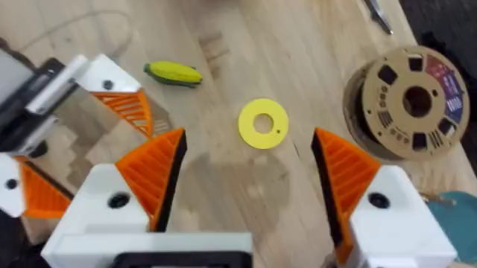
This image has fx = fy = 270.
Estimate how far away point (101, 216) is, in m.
0.136
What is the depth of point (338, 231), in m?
0.147
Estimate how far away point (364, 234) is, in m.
0.129
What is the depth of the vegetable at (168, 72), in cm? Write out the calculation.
Real size ≈ 9.5 cm
Edges: (143, 68), (202, 78)
Size in the image = √((202 - 143)² + (78 - 68)²) = 60 px
Depth = focal length × real size / size in the image = 270 × 9.5 / 60 = 42.8 cm
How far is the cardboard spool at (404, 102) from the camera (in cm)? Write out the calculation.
Real size ≈ 18.4 cm
Edges: (382, 57), (431, 156)
Size in the image = √((431 - 382)² + (156 - 57)²) = 110 px
Depth = focal length × real size / size in the image = 270 × 18.4 / 110 = 45.2 cm
